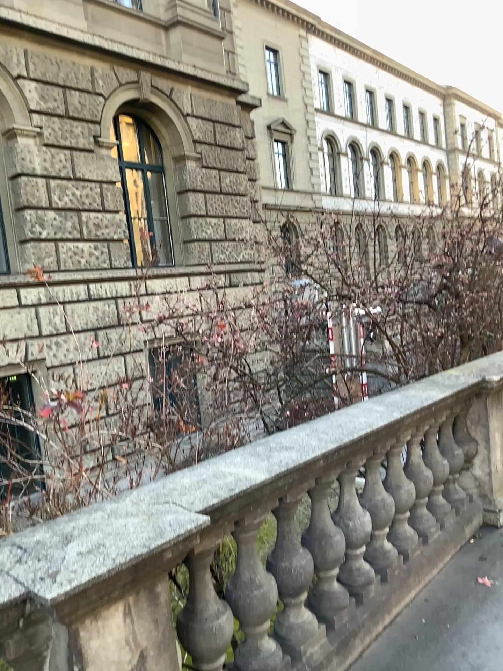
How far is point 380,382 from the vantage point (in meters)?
4.49

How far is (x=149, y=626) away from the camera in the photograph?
1557mm

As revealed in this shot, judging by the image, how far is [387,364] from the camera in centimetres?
445

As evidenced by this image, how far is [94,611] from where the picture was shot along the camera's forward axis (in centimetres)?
140

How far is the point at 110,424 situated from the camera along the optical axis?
6.52ft

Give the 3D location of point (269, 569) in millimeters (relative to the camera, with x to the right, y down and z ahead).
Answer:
(79, 969, 2234)

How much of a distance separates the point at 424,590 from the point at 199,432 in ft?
5.33

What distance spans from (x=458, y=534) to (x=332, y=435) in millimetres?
1756

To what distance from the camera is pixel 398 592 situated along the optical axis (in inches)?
113

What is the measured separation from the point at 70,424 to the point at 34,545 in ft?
1.72

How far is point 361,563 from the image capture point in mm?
2762

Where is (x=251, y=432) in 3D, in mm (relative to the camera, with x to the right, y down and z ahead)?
(6, 527, 2801)

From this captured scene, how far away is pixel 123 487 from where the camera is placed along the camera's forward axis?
189cm

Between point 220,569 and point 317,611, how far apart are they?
51 cm

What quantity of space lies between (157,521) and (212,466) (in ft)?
1.56

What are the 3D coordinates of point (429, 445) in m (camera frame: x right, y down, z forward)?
(1.08, 0.71, 3.34)

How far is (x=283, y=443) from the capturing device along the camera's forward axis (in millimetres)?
2301

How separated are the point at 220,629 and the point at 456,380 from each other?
7.12 ft
